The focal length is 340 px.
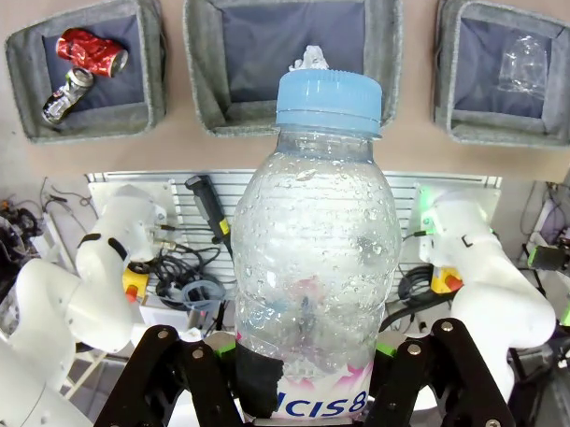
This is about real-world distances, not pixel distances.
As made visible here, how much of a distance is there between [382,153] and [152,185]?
0.541 meters

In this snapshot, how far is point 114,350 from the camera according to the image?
54.6 centimetres

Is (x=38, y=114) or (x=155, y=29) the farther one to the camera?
(x=38, y=114)

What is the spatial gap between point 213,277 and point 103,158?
493mm

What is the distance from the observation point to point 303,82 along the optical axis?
9.3 cm

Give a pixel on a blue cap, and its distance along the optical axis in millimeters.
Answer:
[329, 102], 91 millimeters

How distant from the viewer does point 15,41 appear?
39.8cm

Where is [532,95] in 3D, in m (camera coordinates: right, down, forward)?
(0.447, -0.215, 0.470)

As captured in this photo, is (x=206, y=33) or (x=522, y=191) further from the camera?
(x=522, y=191)

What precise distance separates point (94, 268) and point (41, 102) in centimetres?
34.7

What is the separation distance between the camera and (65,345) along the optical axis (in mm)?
429

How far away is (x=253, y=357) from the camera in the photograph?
9.6cm

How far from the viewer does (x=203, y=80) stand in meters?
0.463

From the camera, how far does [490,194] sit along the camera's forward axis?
74.7 centimetres

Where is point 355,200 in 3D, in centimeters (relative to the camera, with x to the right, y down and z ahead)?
(1.9, -0.4, 9.0)

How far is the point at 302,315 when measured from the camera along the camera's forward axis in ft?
0.295

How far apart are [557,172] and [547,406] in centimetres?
255.8

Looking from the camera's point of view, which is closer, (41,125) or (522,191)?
(41,125)
